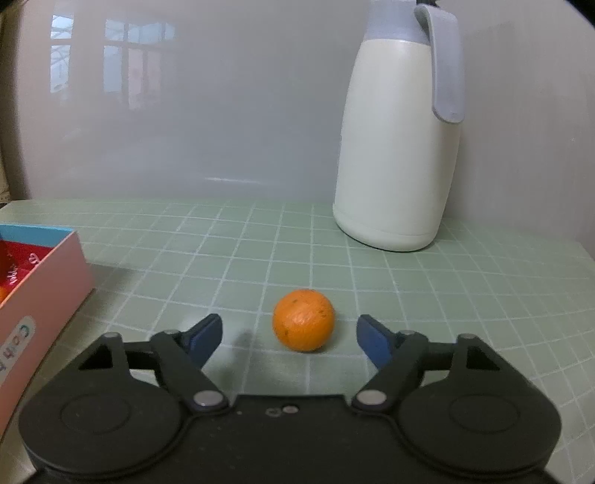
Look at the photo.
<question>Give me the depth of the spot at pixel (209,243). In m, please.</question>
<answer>About 0.271 m</answer>
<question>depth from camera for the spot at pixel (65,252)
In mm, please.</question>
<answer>About 157 mm</answer>
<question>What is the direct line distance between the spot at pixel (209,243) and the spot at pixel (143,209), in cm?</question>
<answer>About 14.8 cm</answer>
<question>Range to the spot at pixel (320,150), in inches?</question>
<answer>About 13.7 in</answer>
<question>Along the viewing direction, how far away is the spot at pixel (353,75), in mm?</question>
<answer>About 227 mm</answer>
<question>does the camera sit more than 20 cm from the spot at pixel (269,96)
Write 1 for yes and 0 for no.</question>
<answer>1</answer>
